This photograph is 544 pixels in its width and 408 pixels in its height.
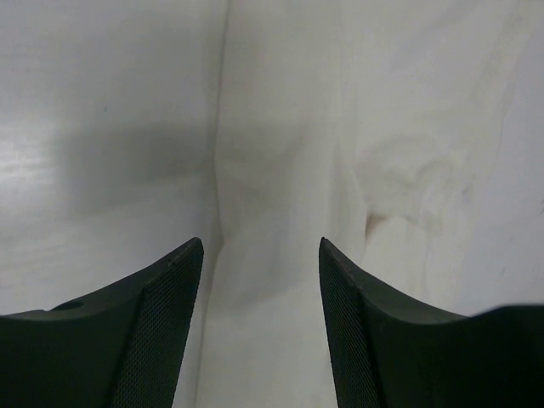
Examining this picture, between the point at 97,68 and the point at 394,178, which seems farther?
the point at 394,178

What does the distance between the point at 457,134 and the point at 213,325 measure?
23.1cm

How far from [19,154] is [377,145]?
0.658 ft

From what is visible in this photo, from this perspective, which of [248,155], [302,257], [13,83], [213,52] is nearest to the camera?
[13,83]

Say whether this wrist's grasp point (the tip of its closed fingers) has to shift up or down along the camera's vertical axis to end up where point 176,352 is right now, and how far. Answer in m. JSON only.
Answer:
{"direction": "down", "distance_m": 0.032}

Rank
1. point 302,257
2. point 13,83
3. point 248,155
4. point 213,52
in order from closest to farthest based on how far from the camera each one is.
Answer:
point 13,83
point 213,52
point 248,155
point 302,257

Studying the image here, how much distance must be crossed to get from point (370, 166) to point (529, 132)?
0.635ft

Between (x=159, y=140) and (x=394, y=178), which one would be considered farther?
(x=394, y=178)

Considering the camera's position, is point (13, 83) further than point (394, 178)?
No

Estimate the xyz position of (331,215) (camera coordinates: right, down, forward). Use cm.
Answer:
(4.0, 0.6, 22.3)

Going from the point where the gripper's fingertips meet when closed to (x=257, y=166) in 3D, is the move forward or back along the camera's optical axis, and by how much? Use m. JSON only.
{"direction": "forward", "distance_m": 0.042}

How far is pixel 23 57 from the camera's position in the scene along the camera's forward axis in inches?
5.32

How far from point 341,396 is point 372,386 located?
35 mm

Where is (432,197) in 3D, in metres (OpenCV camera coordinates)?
(0.128, -0.008, 0.266)

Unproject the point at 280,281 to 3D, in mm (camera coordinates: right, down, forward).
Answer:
(5, 49, 218)

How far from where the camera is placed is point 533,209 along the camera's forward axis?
34.2cm

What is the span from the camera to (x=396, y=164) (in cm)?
23.9

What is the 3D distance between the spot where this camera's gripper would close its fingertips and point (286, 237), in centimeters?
6.4

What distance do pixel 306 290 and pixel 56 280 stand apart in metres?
0.15

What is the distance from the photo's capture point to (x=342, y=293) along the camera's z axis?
9.8 centimetres

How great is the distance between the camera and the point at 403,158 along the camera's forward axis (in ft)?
0.79

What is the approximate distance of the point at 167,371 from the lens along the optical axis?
103mm

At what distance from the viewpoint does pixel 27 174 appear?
5.70 inches

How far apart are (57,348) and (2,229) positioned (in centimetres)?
12.8

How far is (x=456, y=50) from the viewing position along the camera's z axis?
0.789 feet

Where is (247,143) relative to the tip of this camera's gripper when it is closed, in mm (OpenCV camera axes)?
(-7, -52, 36)

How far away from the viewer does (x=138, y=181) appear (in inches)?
6.52
